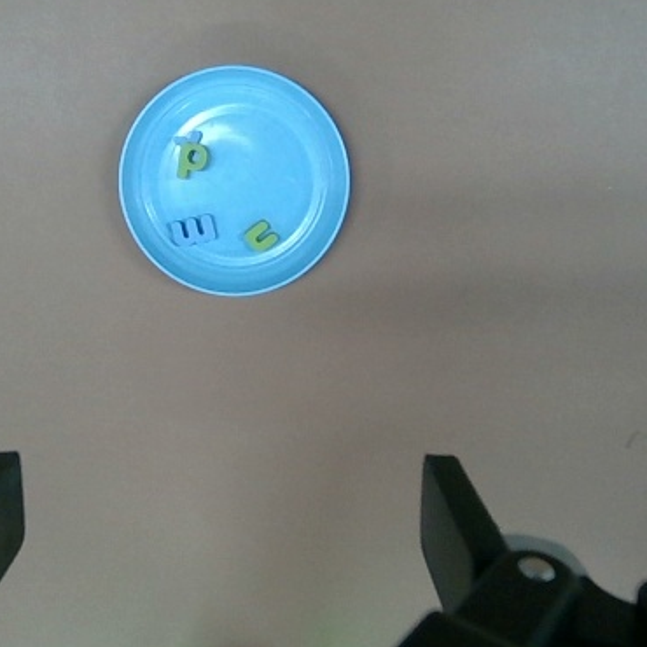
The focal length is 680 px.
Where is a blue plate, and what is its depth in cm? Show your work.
Position in the image: (303, 144)
Edges: (118, 181), (350, 181)
Size in the image = 350 - 118 = 232 px
Physical size ≈ 20.2 cm
Distance = focal length * physical size / size in the image = 680 * 20.2 / 232 = 59.2 cm
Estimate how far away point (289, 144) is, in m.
0.603
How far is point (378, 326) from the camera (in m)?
0.636
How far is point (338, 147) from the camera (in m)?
0.586
